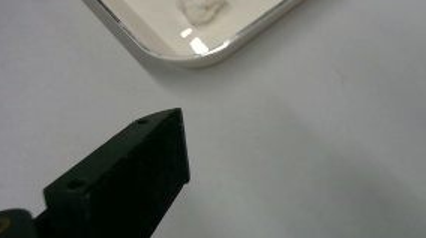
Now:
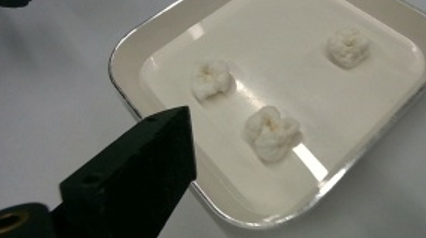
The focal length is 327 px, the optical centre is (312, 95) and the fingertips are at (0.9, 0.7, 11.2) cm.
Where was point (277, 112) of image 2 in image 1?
out of view
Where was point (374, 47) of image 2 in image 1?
out of view
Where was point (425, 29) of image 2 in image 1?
out of view
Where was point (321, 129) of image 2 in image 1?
[247, 1]
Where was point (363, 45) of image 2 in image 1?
out of view
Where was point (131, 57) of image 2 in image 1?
out of view
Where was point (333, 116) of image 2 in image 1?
out of view
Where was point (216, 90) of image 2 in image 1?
out of view
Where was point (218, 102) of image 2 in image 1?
out of view
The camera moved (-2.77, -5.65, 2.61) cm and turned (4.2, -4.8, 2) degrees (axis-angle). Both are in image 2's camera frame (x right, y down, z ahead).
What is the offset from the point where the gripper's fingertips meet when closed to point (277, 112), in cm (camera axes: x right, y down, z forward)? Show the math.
Match in image 1: out of view, so can't triangulate
Depth ≈ 16.7 cm
Right of the camera = (x − centre x) × depth ÷ focal length = (277 − 312) × 16.7 ÷ 327 = -1.8 cm
Down from the camera = (y − centre y) × depth ÷ focal length = (112 − 95) × 16.7 ÷ 327 = 0.9 cm
Offset = (right, down, depth) − fingertips = (-1.8, 0.9, 16.7) − (0.9, 0.7, 11.2) = (-2.7, 0.2, 5.5) cm
Would the fingertips close on that exact spot? no
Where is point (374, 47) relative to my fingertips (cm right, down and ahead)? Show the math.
Match in image 1: out of view, so can't triangulate
Depth ≈ 19.5 cm
Right of the camera = (x − centre x) × depth ÷ focal length = (374 − 312) × 19.5 ÷ 327 = 3.7 cm
Down from the camera = (y − centre y) × depth ÷ focal length = (47 − 95) × 19.5 ÷ 327 = -2.9 cm
Offset = (right, down, depth) − fingertips = (3.7, -2.9, 19.5) − (0.9, 0.7, 11.2) = (2.8, -3.6, 8.3) cm
Would the fingertips close on that exact spot? no
